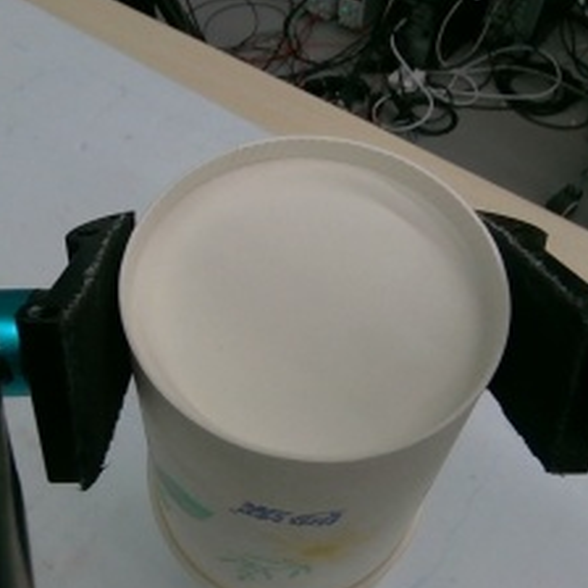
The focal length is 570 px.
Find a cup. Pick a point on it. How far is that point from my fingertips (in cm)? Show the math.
Where the fingertips would meet: pixel (298, 318), depth ≈ 11.2 cm
Cup: pixel (313, 295), depth ≈ 9.0 cm
Ahead = object depth - fingertip depth = 9.0 - 11.2 = -2.2 cm
Right of the fingertips ≈ 0.1 cm
Down from the fingertips ≈ -0.5 cm
Total distance = √(ahead² + right² + down²) = √((-2.2)² + 0.1² + (-0.5)²) = 2.3 cm
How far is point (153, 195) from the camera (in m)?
0.367
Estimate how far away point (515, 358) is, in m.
0.093
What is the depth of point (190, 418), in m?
0.077
